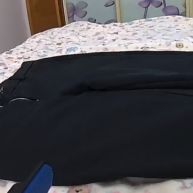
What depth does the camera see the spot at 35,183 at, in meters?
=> Around 0.087 m.
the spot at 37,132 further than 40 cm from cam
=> no
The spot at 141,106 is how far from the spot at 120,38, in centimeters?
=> The distance is about 56.5 cm.
